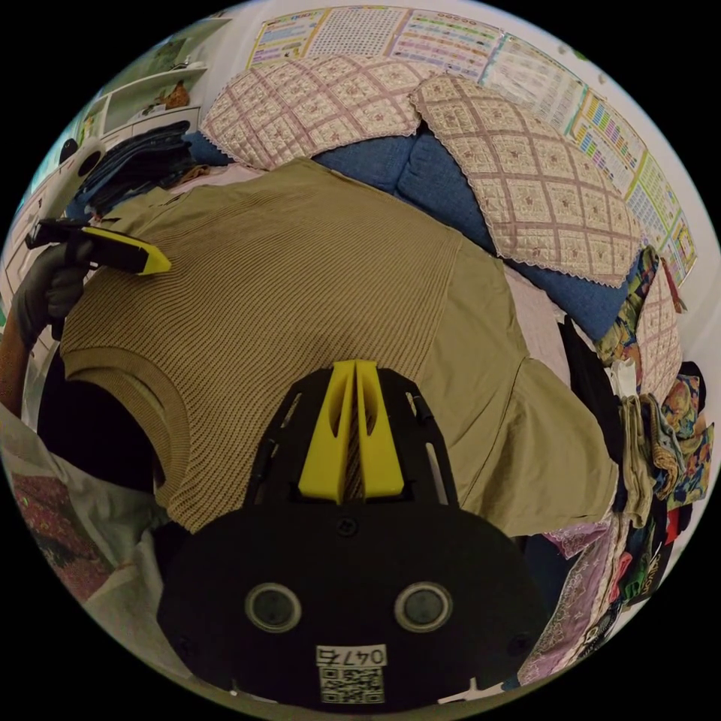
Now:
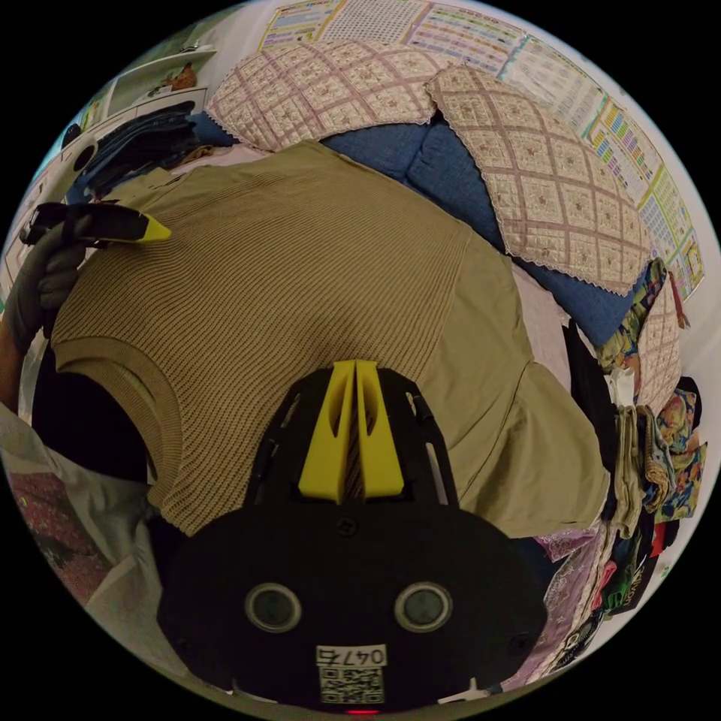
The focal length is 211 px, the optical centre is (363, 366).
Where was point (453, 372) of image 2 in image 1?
[449, 371]
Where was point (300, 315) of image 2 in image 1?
[299, 324]
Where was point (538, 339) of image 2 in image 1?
[534, 337]
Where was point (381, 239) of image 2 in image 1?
[374, 249]
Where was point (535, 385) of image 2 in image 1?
[532, 380]
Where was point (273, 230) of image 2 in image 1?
[272, 246]
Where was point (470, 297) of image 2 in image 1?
[463, 299]
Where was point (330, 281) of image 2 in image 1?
[327, 291]
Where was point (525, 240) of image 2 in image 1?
[515, 242]
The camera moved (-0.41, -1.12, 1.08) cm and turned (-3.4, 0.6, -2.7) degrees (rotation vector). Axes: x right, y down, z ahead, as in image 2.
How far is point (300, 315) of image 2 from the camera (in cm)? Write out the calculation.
Same point in image 1: (299, 324)
Lens distortion: small
Without the rotation = (299, 324) rotated by (3.4, -0.6, 2.7) degrees = (298, 308)
Shift in y = 308 - 315 = -7 px, too small to triangulate
Depth by eye ≈ 22.3 cm
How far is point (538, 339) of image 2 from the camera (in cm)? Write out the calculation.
Same point in image 1: (534, 337)
Lens distortion: too large to triangulate
Depth by eye ≈ 39.3 cm
